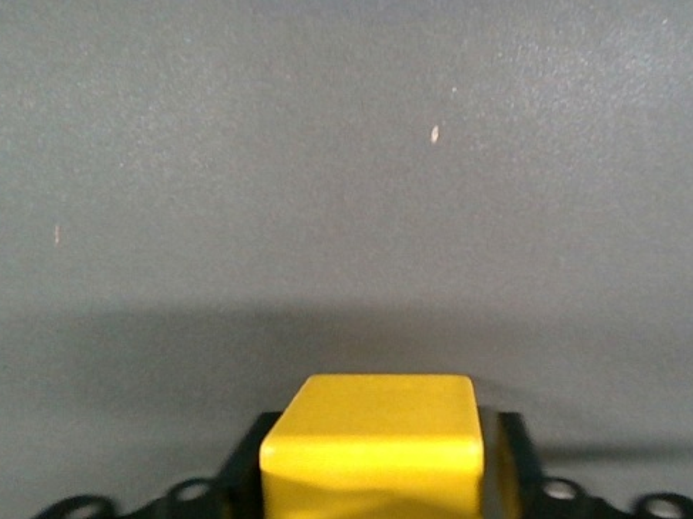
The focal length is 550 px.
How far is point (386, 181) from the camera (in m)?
0.166
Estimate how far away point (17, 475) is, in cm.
17.5
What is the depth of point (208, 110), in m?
0.166
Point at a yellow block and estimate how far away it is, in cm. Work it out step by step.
Pixel: (372, 461)
Opposite edges: (262, 482), (480, 482)
Span in pixels = 480 − 262 = 218 px
Actual span ≈ 4.8 cm
Distance = focal length × actual span ÷ span in pixels = 550 × 4.8 ÷ 218 = 12.1 cm
